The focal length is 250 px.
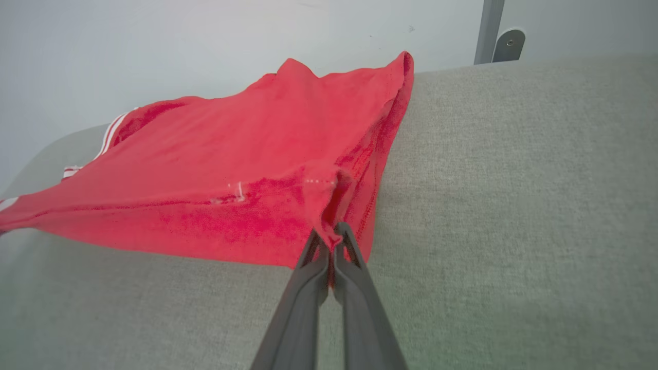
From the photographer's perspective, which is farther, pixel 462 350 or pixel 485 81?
pixel 485 81

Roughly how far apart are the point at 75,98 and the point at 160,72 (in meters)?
0.322

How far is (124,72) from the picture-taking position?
55.0 centimetres

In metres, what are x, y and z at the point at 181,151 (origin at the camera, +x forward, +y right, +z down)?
(0.271, -0.160, -0.057)

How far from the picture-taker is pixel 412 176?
19.3 centimetres

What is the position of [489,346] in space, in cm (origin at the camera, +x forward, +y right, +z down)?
(12.8, 8.3, 7.4)

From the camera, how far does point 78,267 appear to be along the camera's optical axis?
0.855ft

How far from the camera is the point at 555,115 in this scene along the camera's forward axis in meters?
0.189

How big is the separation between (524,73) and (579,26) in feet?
1.072

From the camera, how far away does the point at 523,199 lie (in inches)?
6.33

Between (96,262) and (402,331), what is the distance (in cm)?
30.6

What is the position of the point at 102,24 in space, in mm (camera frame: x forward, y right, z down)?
(464, -444, -350)

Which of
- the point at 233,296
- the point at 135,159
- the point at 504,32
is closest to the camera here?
the point at 233,296

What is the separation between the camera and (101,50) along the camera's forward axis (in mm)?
512

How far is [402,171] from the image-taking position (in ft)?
0.650

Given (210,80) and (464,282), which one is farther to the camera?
(210,80)

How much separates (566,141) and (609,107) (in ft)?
0.171

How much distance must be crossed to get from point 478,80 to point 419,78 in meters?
0.057

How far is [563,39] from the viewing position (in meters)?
0.409

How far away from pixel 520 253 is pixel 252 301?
0.174 meters

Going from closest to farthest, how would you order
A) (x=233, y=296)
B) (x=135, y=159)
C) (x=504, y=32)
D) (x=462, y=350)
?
(x=462, y=350) < (x=233, y=296) < (x=135, y=159) < (x=504, y=32)

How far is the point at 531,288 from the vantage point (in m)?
0.134

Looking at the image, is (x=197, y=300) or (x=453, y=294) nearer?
(x=453, y=294)
